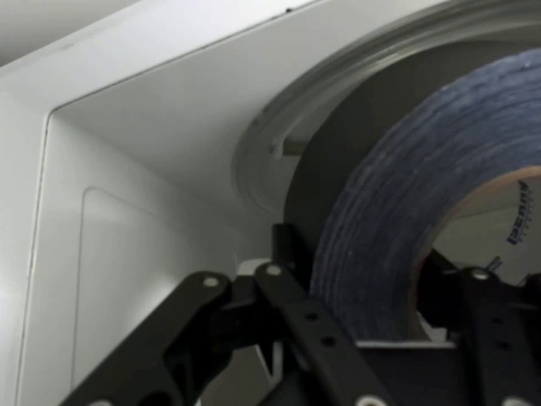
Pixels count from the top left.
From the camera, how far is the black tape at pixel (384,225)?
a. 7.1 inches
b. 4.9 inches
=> b. 4.9 inches
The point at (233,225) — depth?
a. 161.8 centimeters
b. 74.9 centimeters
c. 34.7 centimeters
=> c. 34.7 centimeters
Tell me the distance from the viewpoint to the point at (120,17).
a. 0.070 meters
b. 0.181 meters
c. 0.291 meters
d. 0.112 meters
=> b. 0.181 meters
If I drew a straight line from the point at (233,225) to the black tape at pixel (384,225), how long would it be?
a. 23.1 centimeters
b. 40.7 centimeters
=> a. 23.1 centimeters
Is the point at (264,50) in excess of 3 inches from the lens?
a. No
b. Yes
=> b. Yes
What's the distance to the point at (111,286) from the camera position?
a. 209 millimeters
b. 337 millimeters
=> a. 209 millimeters
